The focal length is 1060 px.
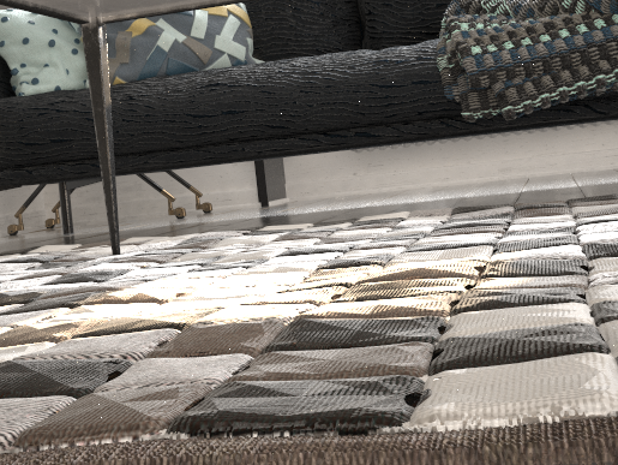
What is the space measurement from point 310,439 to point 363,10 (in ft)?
8.68

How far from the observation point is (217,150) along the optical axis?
249cm

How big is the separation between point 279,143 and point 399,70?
323 millimetres

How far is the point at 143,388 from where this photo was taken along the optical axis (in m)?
0.62

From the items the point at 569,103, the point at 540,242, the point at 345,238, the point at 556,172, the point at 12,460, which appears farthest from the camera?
the point at 556,172

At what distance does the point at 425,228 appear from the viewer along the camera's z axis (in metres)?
1.70

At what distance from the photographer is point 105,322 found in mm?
929

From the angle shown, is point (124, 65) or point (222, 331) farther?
point (124, 65)

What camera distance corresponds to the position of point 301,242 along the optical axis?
176cm

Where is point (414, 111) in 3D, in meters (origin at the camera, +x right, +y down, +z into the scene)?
(0.23, -0.27, 2.36)

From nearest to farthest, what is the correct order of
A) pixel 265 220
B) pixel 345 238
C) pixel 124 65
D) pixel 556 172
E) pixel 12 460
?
pixel 12 460
pixel 345 238
pixel 124 65
pixel 265 220
pixel 556 172

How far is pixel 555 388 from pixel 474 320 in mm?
238

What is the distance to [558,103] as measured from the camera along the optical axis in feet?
7.67

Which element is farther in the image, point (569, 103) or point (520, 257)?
point (569, 103)

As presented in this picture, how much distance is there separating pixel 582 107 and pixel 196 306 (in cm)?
153

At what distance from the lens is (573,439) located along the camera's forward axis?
455mm

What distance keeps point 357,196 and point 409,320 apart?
346cm

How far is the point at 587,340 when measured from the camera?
0.60 metres

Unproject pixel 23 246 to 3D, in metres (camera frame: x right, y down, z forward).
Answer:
(-0.80, 0.04, 2.98)

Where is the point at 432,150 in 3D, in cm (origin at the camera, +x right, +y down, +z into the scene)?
(50, -33, 435)

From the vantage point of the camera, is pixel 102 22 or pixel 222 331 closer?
pixel 222 331

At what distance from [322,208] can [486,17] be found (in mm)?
1117

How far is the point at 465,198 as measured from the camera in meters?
3.05
